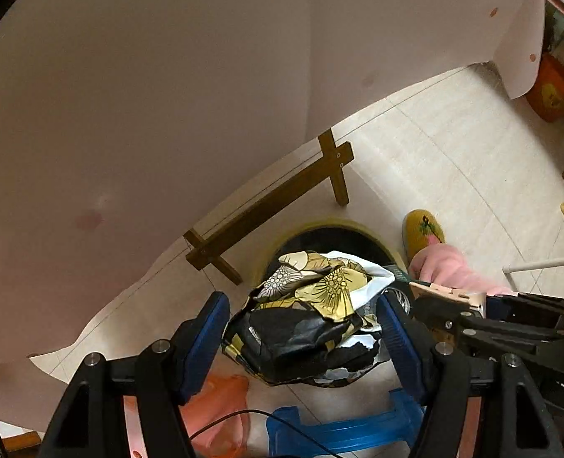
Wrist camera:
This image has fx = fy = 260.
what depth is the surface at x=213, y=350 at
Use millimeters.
Looks like 88 millimeters.

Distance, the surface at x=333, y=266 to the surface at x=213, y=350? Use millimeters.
I'd say 60 millimeters.

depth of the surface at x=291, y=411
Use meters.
Estimated at 0.471 meters.

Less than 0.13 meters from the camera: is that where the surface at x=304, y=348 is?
yes

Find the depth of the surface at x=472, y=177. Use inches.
Maybe 24.2 inches.

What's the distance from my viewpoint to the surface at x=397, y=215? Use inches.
It's 23.9 inches away.

